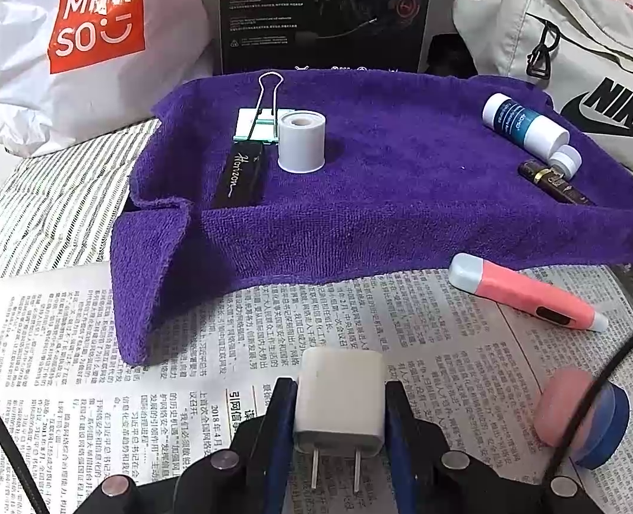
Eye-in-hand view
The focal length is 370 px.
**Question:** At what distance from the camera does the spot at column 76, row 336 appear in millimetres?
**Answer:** 136

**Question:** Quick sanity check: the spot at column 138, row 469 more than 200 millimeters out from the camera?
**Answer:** no

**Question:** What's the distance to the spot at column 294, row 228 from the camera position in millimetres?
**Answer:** 141

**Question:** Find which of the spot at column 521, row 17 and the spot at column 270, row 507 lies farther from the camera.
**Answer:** spot at column 521, row 17

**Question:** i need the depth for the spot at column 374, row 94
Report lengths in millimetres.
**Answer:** 296

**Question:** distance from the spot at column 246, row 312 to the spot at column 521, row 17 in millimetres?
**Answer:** 371

